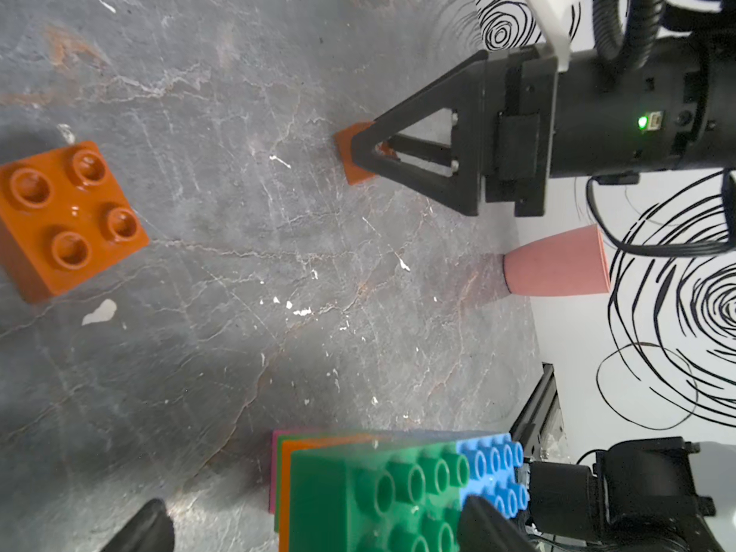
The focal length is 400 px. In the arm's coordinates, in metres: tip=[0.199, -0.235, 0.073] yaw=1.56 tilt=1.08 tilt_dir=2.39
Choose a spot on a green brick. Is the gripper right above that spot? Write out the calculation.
Green brick: at (370, 528)
Going straight down, the gripper lands at: (313, 510)
Error right in the picture: about 0.009 m
Error up in the picture: about -0.004 m
Picture right, in the arm's axes = (cos(yaw), sin(yaw)) = (cos(1.56), sin(1.56)) = (0.011, 1.000)
Picture up, in the arm's axes = (-sin(yaw), cos(yaw)) = (-1.000, 0.011)
Move = error right * picture right + error up * picture up = 0.009 * (0.011, 1.000) + (-0.004) * (-1.000, 0.011) = (0.004, 0.009) m
New position = tip + move = (0.199, -0.235) + (0.004, 0.009) = (0.203, -0.226) m
Length of the move = sqrt(0.004^2 + 0.009^2) = 0.010 m
Lined up (within 0.02 m)? 0.010 < 0.02, so yes
